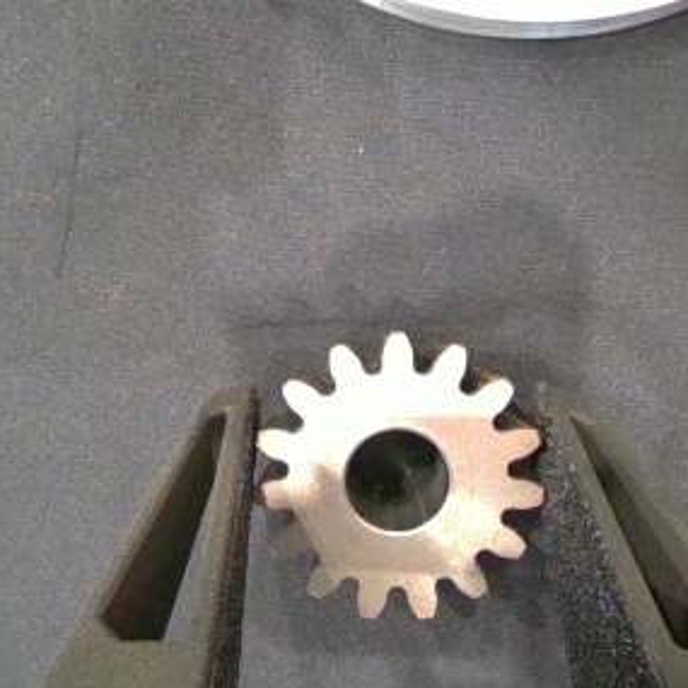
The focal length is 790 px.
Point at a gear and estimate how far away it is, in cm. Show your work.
Pixel: (399, 491)
Edges: (394, 334), (406, 597)
Size in the image = sqrt((406 - 394)^2 + (597 - 334)^2) = 263 px
Real size ≈ 4.0 cm
Depth = focal length * real size / size in the image = 790 * 4.0 / 263 = 12.0 cm
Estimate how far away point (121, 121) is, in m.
0.128
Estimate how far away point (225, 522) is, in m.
0.090
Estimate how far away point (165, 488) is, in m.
0.098
